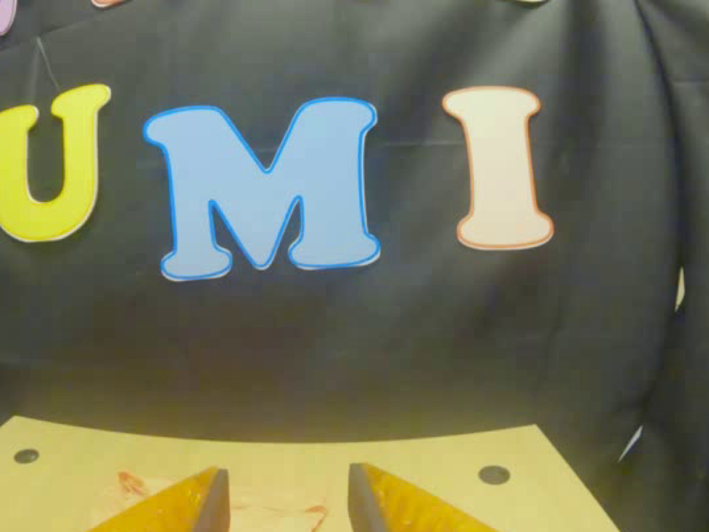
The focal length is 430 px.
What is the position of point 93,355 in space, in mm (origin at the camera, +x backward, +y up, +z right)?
(-652, -186, -474)

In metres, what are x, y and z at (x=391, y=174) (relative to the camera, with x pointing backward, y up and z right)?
(-0.669, 0.166, 0.063)

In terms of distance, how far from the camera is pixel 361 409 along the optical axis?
72.2 centimetres

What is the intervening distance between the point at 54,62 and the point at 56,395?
75.7 centimetres

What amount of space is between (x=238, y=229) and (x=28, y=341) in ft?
1.635

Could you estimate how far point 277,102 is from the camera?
2.086ft

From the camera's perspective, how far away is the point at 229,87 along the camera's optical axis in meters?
0.623

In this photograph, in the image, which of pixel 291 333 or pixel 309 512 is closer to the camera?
pixel 309 512

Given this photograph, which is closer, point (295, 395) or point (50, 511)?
point (50, 511)

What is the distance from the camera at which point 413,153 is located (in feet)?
2.192

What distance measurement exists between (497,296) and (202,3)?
792 millimetres

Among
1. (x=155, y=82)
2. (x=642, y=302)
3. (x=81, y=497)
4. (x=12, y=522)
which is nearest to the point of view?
(x=12, y=522)

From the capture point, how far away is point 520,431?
2.432 ft

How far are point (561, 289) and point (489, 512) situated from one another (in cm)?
44.4

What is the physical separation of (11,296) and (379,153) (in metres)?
0.744

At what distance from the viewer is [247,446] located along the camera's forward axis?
685mm

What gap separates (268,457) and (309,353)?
22.7 cm

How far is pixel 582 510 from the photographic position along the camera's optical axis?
473 millimetres

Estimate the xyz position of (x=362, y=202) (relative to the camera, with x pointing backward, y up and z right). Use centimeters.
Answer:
(-67.1, 11.5, 1.4)

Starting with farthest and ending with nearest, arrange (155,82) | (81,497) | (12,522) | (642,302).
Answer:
(642,302), (155,82), (81,497), (12,522)

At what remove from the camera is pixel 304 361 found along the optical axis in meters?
0.698

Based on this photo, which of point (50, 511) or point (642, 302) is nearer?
point (50, 511)

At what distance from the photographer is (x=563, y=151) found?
2.201ft
